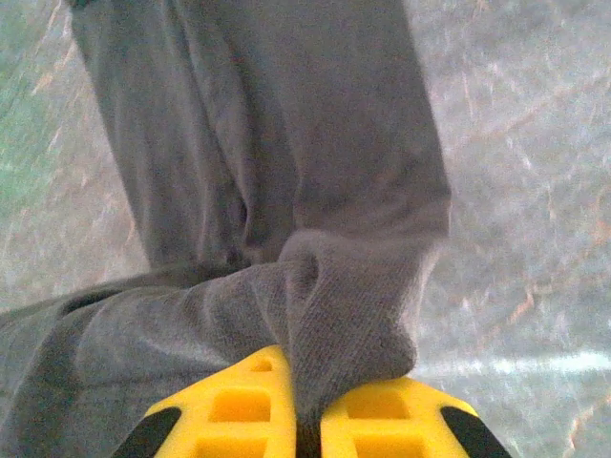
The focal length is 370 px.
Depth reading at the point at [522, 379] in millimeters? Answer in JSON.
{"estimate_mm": 208}
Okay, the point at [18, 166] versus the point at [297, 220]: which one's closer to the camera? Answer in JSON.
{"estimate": "point at [297, 220]"}
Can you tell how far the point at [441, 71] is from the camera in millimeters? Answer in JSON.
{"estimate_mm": 211}
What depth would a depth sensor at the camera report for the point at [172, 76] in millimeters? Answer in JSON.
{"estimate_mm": 279}
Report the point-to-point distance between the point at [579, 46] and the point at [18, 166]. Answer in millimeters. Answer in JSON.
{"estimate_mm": 453}
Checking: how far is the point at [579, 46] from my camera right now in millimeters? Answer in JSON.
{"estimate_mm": 186}
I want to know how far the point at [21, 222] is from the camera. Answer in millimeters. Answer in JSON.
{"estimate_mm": 363}
